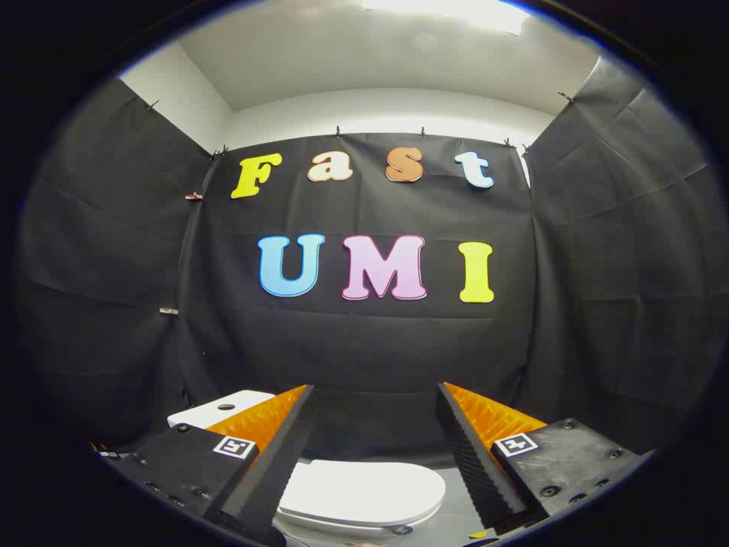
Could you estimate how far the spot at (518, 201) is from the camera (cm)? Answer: ~109.8 centimeters
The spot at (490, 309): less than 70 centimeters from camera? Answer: Nope
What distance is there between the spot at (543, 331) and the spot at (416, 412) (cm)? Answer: ~70.1 centimeters
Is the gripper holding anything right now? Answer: No, there is nothing between its fingers.
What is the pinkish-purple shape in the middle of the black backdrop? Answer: A letter M
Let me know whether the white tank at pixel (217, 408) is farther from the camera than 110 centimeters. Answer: Nope
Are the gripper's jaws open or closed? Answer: The gripper is open, with its two fingers spread apart.
